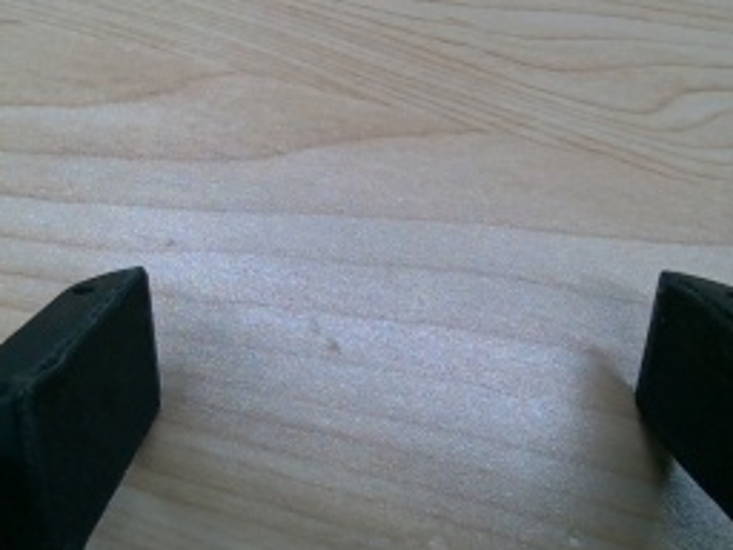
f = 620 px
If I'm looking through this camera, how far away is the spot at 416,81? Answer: In this image, the depth of the spot at 416,81 is roughly 134 millimeters.
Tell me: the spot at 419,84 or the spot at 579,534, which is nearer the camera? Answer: Between the spot at 419,84 and the spot at 579,534, the lens is nearest to the spot at 579,534.
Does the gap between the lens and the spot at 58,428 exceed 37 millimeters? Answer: yes
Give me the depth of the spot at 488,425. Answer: The distance between the camera and the spot at 488,425 comes out to 99 millimeters.
